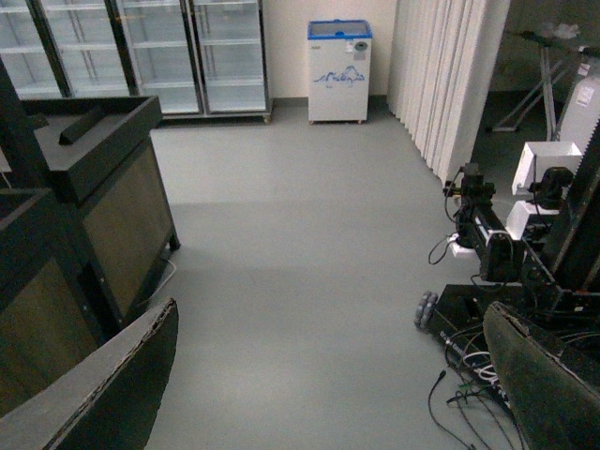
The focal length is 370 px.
how about the surface at (559, 373), is it farther than 30mm from the camera Yes.
Checking: how far is the surface at (501, 338) from the surface at (96, 358)? 94mm.
Distance of the surface at (501, 338) from the lens? 93mm.
camera to the surface at (120, 382) distance pls 73mm.
